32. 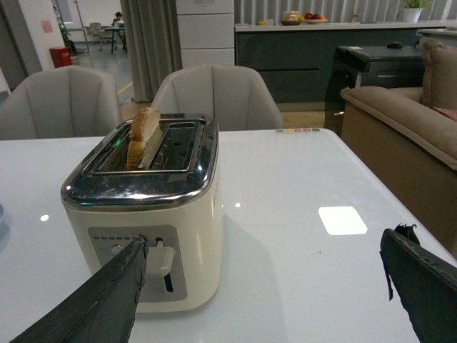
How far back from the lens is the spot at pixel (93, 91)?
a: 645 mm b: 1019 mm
b
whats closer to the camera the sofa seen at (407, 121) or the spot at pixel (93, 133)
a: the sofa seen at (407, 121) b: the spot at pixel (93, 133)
b
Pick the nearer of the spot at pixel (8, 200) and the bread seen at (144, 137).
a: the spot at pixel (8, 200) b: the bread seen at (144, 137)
b
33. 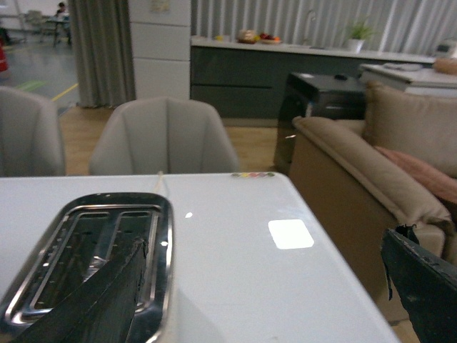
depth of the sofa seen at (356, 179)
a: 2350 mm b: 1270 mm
b
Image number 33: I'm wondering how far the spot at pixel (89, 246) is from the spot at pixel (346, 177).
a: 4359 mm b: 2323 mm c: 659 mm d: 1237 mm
d
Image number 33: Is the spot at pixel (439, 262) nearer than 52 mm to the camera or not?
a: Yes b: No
b
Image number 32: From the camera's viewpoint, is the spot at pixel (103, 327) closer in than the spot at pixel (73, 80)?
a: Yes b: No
a
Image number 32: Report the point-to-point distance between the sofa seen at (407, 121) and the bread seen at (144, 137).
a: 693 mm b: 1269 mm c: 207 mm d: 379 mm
b
